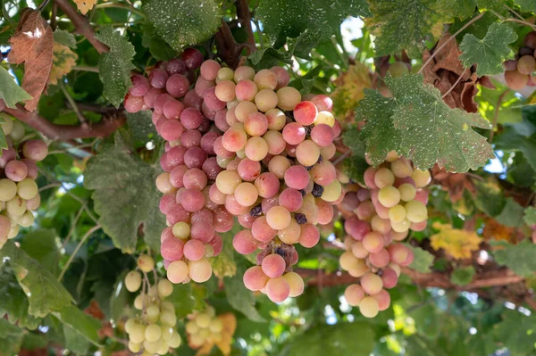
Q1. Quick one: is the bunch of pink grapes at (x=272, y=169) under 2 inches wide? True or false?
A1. false

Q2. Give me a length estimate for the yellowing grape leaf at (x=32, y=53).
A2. around 3.3 inches

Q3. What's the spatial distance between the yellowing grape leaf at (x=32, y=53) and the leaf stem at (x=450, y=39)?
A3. around 14.0 inches

